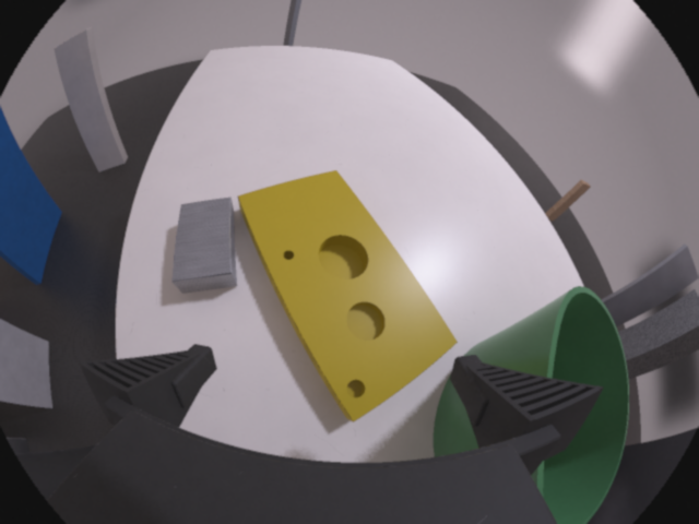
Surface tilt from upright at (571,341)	5°
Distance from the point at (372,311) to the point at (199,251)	12.9 cm
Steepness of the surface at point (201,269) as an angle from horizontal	0°
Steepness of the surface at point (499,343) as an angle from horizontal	84°
